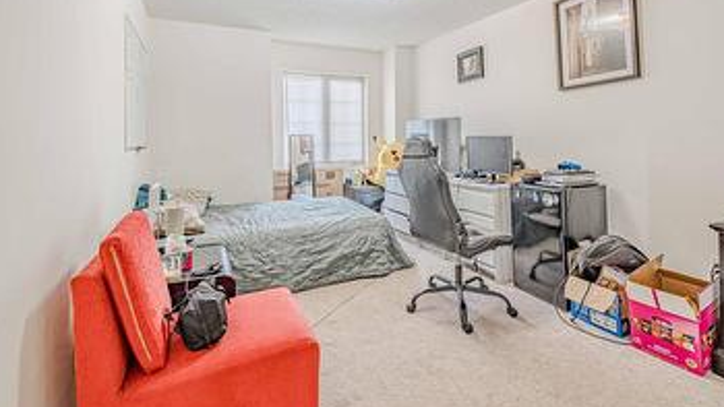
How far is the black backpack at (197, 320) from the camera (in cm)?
147.2
